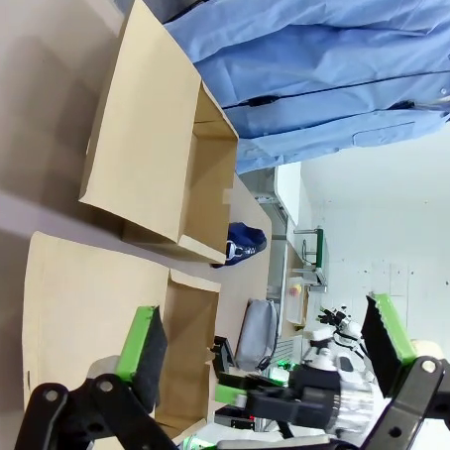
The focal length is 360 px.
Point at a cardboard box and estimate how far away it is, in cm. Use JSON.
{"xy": [164, 143], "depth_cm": 40.4}
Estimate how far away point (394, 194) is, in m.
3.838
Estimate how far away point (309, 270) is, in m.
2.434
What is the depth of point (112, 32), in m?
0.420
